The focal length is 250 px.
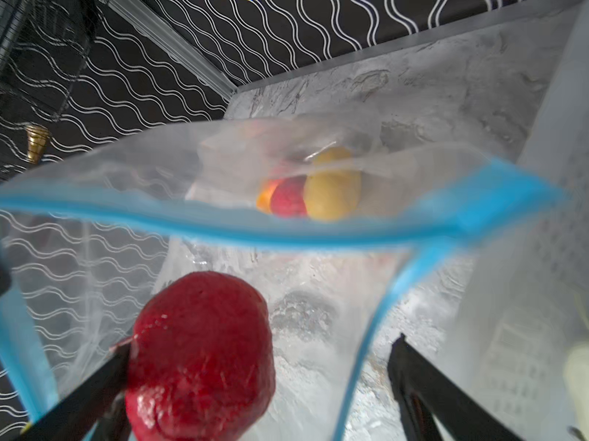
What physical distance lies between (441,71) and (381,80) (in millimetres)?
67

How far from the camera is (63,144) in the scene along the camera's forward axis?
44.5 centimetres

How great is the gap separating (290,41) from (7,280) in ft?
1.62

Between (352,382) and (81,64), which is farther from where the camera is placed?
(81,64)

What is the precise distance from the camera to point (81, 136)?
1.521 feet

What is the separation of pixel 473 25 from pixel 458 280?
0.26 meters

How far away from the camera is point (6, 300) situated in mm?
77

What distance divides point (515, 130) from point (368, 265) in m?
0.16

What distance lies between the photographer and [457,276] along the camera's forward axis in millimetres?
221

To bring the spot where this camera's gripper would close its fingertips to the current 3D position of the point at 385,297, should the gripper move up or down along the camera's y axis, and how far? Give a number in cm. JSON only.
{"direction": "down", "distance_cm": 2.0}

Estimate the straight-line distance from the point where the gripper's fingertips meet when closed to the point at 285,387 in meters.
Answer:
0.23

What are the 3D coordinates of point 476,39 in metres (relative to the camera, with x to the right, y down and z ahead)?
(0.181, -0.172, 0.268)

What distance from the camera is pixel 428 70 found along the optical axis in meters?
0.29

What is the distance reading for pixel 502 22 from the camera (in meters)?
0.26

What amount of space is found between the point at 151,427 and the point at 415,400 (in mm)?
84

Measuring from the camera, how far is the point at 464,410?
0.07m

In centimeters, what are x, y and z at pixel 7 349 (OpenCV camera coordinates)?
(-10.5, 4.5, 8.0)

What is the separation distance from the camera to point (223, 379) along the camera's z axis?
0.240ft

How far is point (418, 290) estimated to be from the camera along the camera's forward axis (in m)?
0.23

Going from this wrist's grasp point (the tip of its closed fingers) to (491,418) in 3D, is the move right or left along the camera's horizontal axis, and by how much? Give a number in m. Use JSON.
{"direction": "right", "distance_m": 0.059}

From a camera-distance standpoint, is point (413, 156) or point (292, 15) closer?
point (413, 156)

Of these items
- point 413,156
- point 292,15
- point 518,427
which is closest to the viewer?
point 518,427

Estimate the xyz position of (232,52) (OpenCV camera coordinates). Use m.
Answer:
(-0.139, -0.347, 0.522)

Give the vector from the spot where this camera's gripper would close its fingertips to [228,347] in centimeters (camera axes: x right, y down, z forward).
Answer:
(-0.9, -1.0, -1.8)

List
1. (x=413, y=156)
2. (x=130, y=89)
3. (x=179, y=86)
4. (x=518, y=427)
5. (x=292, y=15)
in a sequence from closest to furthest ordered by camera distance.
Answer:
1. (x=518, y=427)
2. (x=413, y=156)
3. (x=292, y=15)
4. (x=130, y=89)
5. (x=179, y=86)

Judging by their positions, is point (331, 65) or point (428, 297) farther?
point (331, 65)
